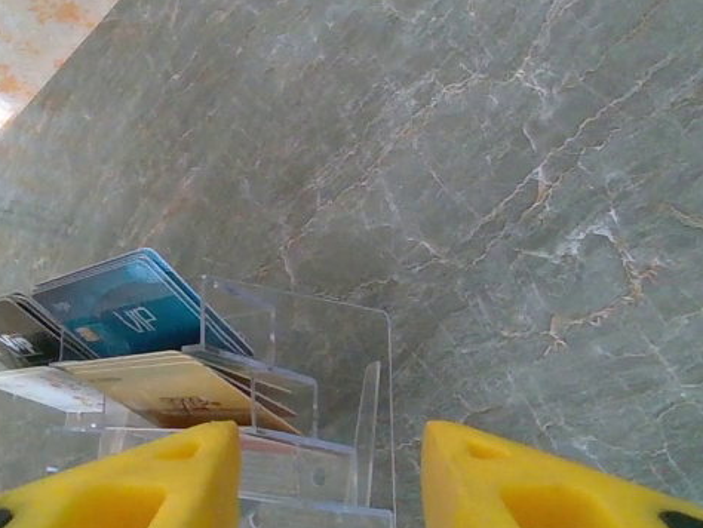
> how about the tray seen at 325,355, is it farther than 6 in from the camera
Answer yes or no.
yes
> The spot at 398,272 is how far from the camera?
I'd estimate 10.1 in.
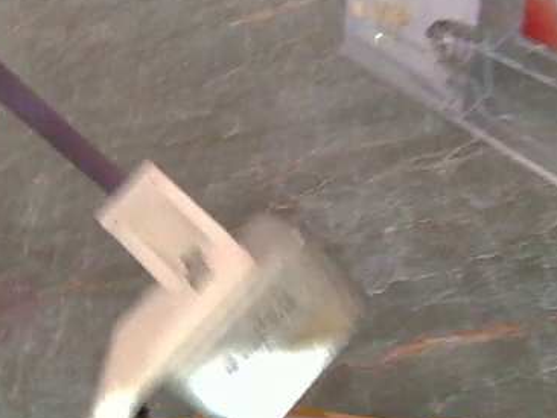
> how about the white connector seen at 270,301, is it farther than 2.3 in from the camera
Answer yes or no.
yes
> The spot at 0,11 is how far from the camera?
I'd estimate 24.0 in.
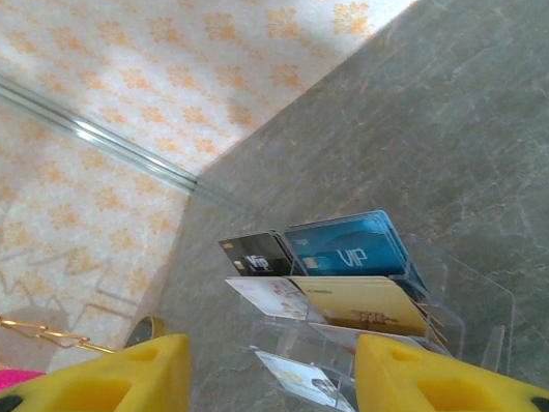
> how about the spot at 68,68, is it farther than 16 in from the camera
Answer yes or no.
yes
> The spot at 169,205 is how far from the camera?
I'd estimate 37.4 in.
